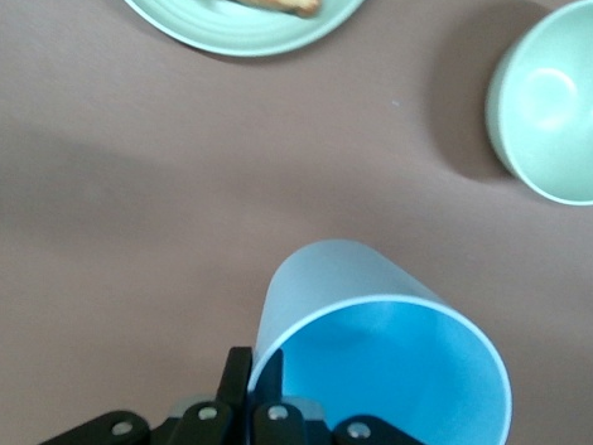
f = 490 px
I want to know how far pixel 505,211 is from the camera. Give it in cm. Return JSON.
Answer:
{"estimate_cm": 39.3}
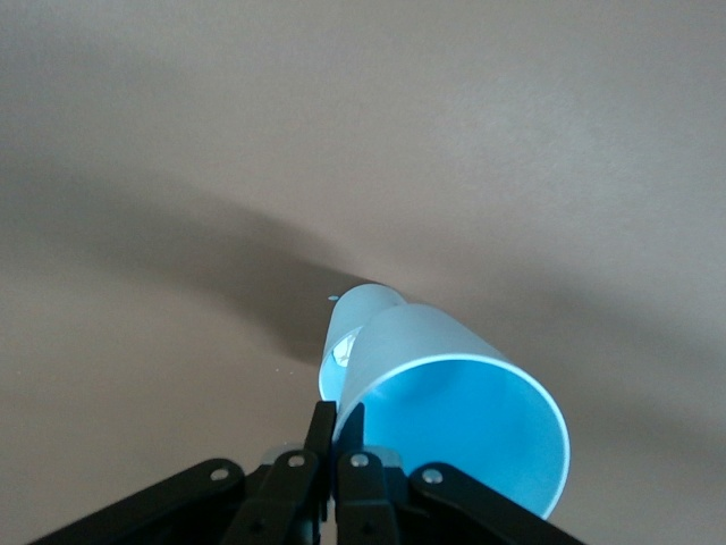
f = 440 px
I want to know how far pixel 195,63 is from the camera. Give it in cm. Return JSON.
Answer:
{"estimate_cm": 25.8}
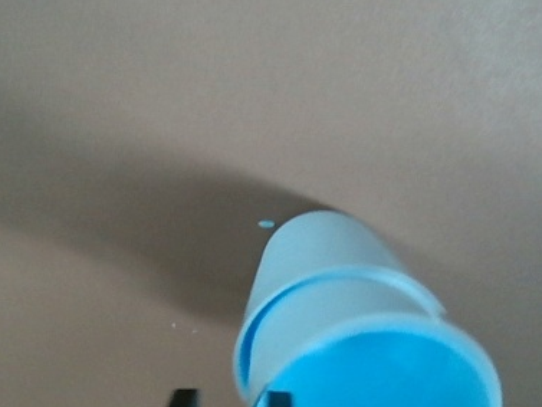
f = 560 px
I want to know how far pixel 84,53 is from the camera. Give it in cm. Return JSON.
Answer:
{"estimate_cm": 23.6}
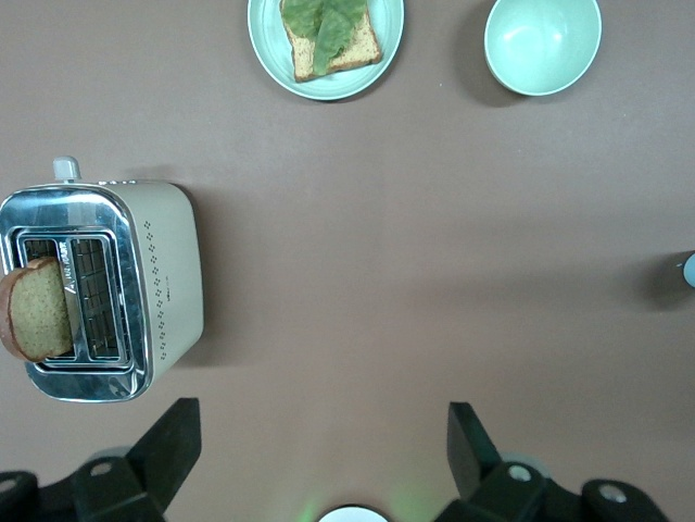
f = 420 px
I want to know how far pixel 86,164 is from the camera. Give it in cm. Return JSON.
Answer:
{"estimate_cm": 60.7}
